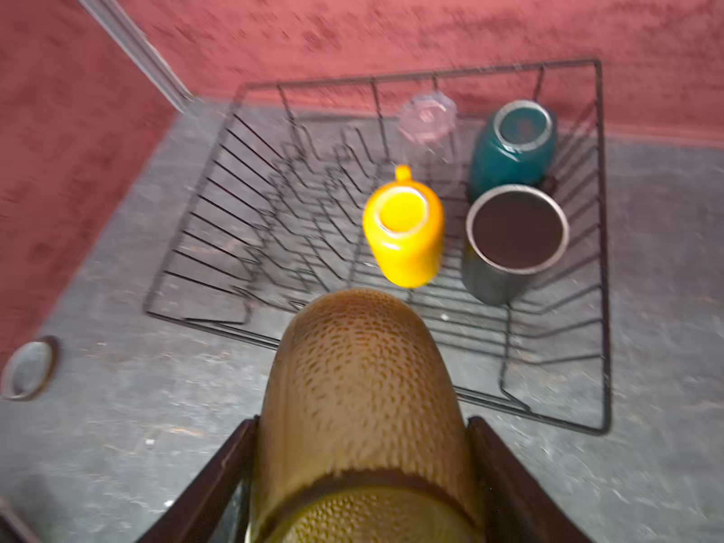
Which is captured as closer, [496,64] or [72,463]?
[496,64]

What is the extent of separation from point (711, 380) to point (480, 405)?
8.31 inches

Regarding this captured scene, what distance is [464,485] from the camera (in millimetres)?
72

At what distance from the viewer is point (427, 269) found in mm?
331

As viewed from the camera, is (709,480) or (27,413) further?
(27,413)

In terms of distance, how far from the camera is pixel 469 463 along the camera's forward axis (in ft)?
0.265

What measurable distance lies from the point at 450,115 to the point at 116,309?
1.910ft

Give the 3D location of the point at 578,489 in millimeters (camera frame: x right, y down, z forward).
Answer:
(202, 191, 293)

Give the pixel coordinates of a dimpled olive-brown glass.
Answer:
[359,367]

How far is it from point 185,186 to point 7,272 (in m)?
0.332

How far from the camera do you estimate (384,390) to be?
7.5 centimetres

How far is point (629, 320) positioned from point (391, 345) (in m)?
0.369

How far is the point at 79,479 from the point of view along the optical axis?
1.367 ft

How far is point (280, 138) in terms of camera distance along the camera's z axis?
555mm

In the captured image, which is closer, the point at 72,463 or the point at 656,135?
the point at 656,135

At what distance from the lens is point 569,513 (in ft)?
0.949

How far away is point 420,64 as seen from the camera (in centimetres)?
43.5

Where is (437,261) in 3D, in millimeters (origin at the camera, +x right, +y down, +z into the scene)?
(82, -11, 335)
